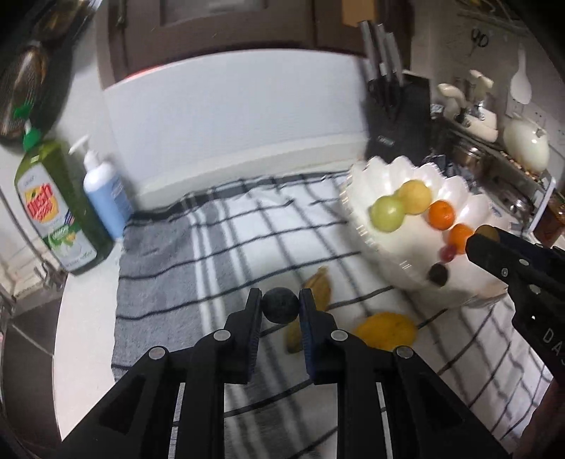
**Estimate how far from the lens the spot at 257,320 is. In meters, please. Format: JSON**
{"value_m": 0.093}

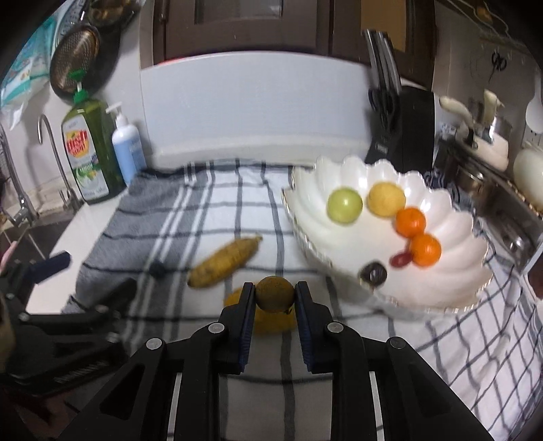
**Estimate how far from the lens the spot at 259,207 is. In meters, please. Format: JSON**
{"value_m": 0.320}

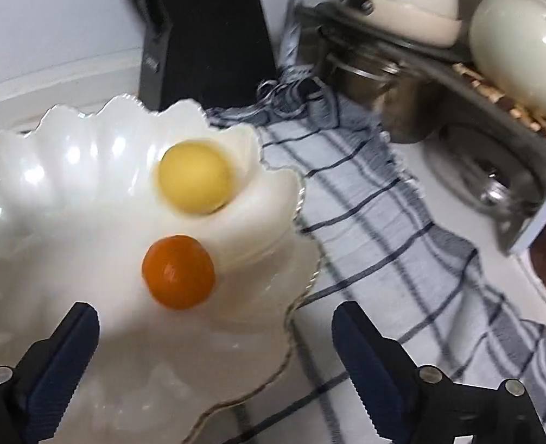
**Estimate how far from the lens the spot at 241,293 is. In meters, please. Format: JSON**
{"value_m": 0.206}

